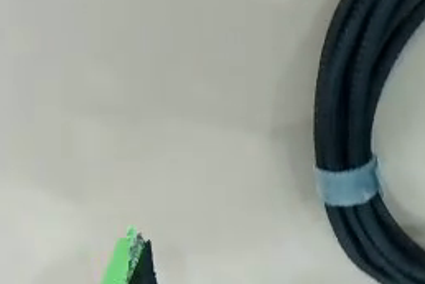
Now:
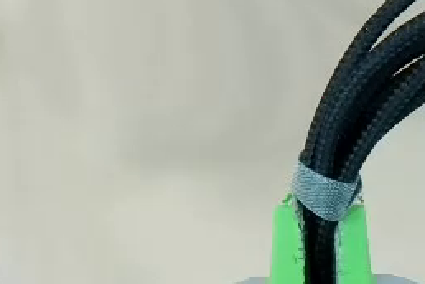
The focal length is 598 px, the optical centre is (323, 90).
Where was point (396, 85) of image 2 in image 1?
moved
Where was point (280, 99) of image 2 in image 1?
[234, 65]
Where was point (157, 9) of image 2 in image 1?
out of view
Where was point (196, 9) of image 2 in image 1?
out of view
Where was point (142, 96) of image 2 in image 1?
out of view
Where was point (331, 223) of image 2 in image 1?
on the gripper
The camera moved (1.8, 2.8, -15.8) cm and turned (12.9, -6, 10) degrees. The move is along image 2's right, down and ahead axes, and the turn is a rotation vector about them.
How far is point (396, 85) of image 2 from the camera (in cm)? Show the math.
Same point in image 1: it moved, so can't triangulate
Depth ≈ 14.3 cm
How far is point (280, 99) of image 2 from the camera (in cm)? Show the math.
Same point in image 1: (234, 65)
Lens distortion: small
Corrected for the turn = (234, 65) rotated by (-12.9, 6, -10) degrees = (305, 211)
Shift in y = 211 - 99 = 112 px
Pixels from centre = 211 - 90 = 121 px
Depth = (focal length × move down - pixels from centre × move ahead) / shift = (598 × 2.8 - 121 × (-15.8)) / 112 = (1674.4 - (-1911.8)) / 112 = 3586.2 / 112 = 32.0 cm
